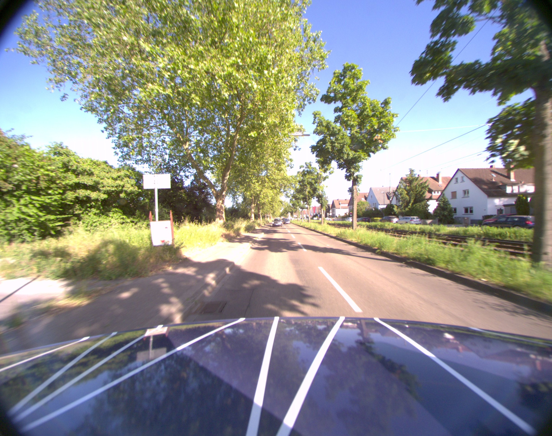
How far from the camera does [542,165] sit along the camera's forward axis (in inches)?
157

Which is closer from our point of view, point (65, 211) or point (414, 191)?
point (65, 211)

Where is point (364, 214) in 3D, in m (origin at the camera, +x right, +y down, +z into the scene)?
(25.15, -1.51, 55.50)

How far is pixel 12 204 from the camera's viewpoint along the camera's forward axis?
270 inches

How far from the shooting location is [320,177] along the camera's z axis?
2400 cm

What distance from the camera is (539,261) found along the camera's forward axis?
4016 mm

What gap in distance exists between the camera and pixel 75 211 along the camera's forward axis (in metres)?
9.70

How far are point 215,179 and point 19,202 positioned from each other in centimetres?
2826

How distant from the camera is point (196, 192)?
2186 cm

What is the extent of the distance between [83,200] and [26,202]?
3045 millimetres

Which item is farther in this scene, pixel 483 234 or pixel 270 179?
pixel 270 179

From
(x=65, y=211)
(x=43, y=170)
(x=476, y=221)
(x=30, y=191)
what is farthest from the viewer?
(x=476, y=221)

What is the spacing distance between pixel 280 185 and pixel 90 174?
1119 inches

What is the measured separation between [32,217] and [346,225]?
34.9 meters

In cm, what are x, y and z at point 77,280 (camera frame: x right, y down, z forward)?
(-452, 136, 438)

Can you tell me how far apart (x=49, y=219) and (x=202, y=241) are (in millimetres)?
6162

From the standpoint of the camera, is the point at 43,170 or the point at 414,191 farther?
the point at 414,191

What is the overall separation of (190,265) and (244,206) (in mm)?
45242

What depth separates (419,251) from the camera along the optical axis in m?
7.67

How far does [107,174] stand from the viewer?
10.9 meters

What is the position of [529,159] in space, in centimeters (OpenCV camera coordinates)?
(544, -131, 417)

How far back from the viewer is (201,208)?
19.5 meters

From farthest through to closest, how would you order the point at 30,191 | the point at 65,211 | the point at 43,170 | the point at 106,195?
the point at 106,195, the point at 65,211, the point at 43,170, the point at 30,191
